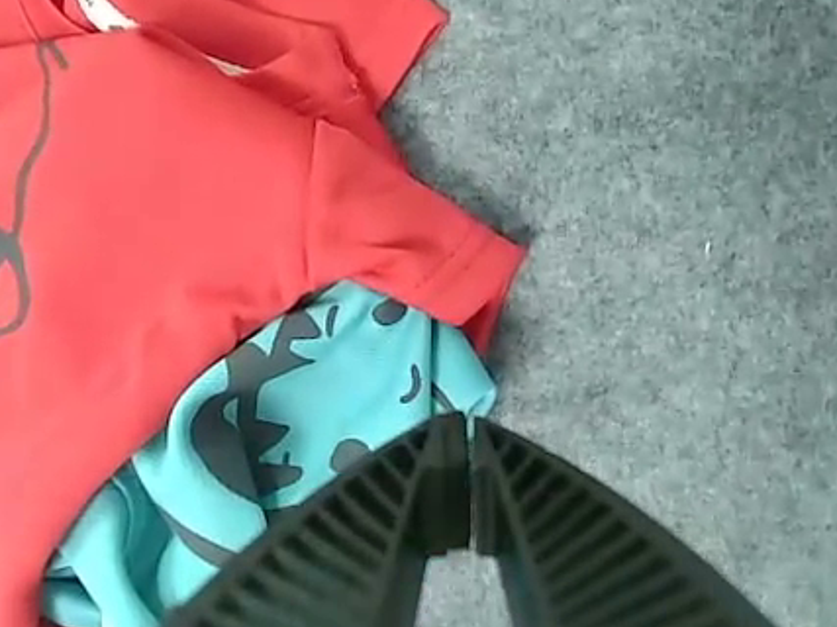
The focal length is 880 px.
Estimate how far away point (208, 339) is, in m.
0.22
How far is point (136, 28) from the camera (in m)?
0.24
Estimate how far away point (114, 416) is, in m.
0.22
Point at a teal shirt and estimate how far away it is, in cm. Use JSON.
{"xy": [308, 404], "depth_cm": 23.5}
